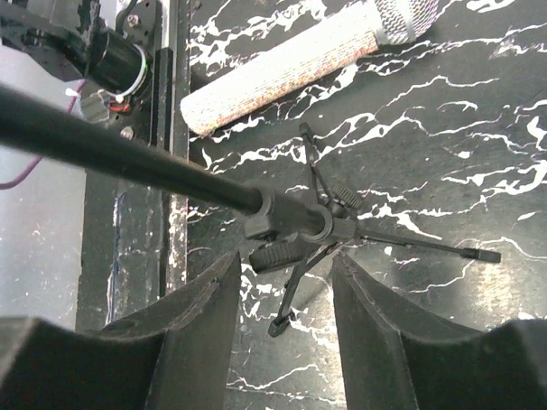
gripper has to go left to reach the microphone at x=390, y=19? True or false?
false
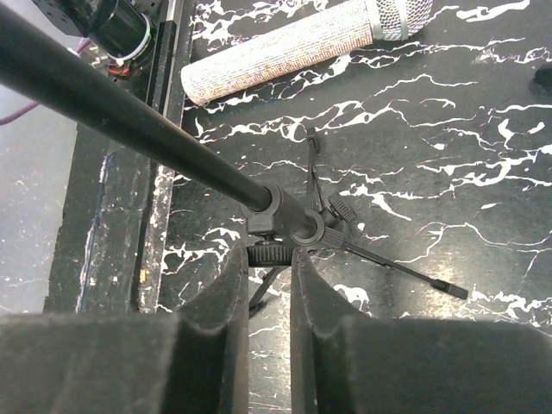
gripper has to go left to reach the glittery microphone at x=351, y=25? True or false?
false
